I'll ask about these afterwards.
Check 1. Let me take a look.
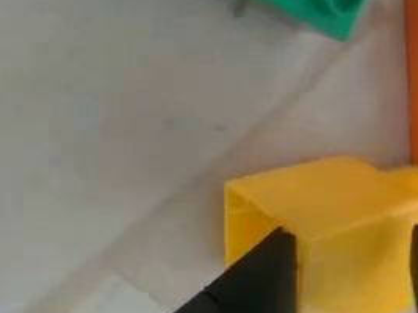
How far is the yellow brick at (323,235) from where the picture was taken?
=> Approximately 9.4 cm.
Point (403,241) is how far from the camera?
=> Approximately 10.3 cm.
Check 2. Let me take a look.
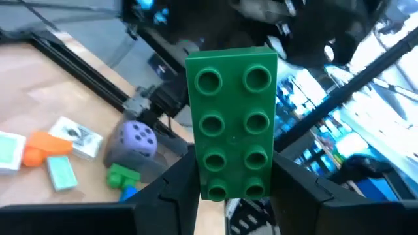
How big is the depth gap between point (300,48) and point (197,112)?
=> Approximately 8.2 cm.
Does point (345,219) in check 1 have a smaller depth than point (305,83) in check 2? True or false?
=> True.
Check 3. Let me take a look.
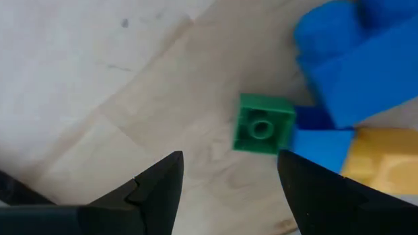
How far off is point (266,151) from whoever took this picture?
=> Approximately 13.6 cm.
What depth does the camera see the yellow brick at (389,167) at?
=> Approximately 12.1 cm.
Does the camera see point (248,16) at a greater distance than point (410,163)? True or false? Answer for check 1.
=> False.
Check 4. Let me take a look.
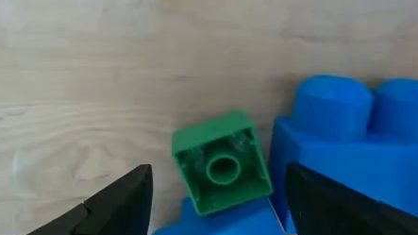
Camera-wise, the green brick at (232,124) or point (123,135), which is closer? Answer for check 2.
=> The green brick at (232,124).
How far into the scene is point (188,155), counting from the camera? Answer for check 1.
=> Approximately 11.6 cm.
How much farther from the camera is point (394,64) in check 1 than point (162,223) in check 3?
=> 5.1 cm.
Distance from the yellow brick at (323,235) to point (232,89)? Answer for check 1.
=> Approximately 3.9 cm.
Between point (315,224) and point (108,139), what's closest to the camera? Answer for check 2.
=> Point (315,224).
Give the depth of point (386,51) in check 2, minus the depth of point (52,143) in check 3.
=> 37.5 cm.
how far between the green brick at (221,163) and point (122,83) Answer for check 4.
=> Approximately 5.0 cm.
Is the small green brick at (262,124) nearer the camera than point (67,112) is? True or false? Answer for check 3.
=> True.
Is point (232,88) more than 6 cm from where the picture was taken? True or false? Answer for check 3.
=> True.
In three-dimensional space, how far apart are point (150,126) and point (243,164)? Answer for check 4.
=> Approximately 4.1 cm.
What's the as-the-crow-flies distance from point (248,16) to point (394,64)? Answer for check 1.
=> Approximately 4.4 cm.
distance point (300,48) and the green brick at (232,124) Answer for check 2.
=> Approximately 11.7 cm.
